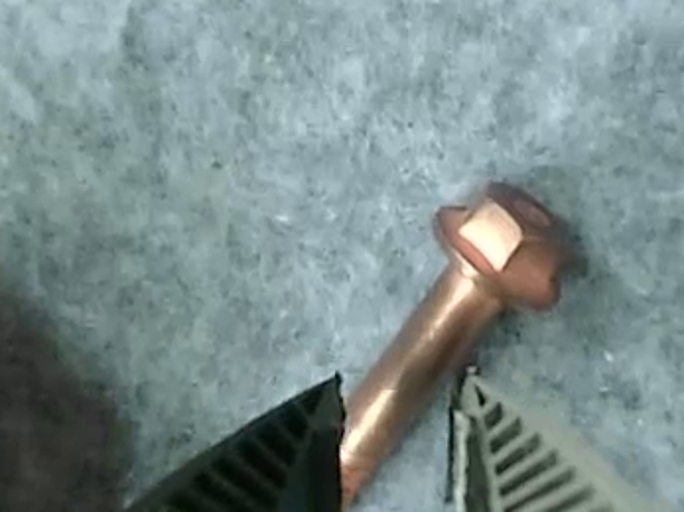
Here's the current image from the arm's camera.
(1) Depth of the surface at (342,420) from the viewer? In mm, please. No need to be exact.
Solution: about 123 mm
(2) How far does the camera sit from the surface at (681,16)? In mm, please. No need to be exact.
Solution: about 121 mm
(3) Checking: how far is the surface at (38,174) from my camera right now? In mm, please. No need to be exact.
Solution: about 141 mm
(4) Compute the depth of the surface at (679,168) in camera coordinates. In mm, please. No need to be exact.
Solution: about 130 mm
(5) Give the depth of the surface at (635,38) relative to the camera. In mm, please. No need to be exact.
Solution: about 123 mm
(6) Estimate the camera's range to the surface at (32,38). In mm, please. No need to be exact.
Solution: about 131 mm
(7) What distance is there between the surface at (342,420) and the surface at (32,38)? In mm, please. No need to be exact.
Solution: about 71 mm
